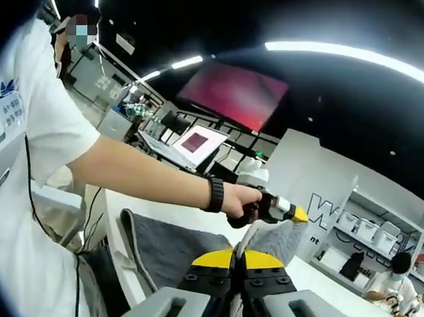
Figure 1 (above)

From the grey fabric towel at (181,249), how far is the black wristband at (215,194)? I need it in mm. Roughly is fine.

roughly 131 mm

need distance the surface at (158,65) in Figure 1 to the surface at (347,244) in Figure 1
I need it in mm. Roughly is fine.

The distance is about 6151 mm.

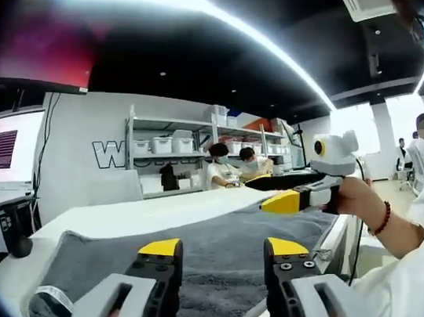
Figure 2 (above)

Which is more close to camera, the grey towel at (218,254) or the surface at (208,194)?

The grey towel at (218,254), I think.

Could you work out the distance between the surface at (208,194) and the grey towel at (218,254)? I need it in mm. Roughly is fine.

Around 876 mm.

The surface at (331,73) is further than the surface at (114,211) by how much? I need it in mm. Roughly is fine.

Close to 1958 mm.

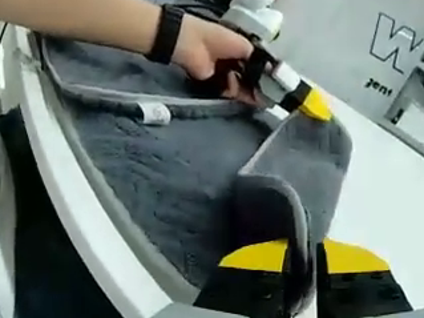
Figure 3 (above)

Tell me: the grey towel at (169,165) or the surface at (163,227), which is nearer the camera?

It's the surface at (163,227).

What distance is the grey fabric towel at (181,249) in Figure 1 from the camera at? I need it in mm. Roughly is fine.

286 mm, roughly.

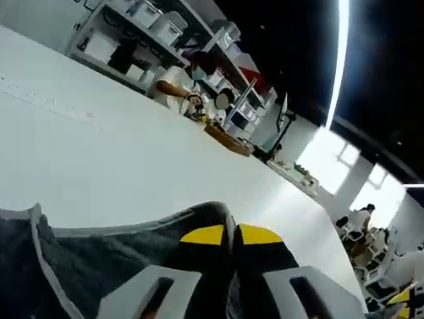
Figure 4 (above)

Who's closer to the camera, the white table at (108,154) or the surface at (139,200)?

Closer: the surface at (139,200)

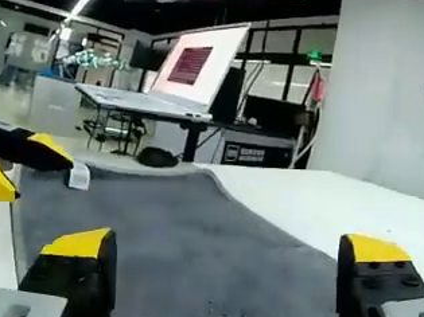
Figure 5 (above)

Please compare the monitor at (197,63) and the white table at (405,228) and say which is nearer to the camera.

the white table

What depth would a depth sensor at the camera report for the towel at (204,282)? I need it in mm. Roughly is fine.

Roughly 235 mm from the viewpoint.

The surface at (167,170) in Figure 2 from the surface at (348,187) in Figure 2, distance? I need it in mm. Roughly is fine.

roughly 2753 mm

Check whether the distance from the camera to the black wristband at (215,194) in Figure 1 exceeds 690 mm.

no

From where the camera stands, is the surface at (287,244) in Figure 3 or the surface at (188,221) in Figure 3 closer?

The surface at (287,244) in Figure 3 is closer.

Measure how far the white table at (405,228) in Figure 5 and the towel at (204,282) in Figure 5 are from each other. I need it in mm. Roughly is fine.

Around 488 mm, point to point.

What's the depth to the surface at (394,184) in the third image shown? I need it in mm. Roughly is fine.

Estimated at 416 mm.

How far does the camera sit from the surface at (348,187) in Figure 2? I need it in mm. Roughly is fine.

I'd say 189 mm.

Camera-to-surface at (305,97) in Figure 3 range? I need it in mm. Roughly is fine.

I'd estimate 312 mm.

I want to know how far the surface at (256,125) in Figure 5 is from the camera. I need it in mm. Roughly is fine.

Around 3244 mm.

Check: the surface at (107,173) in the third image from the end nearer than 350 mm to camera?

yes

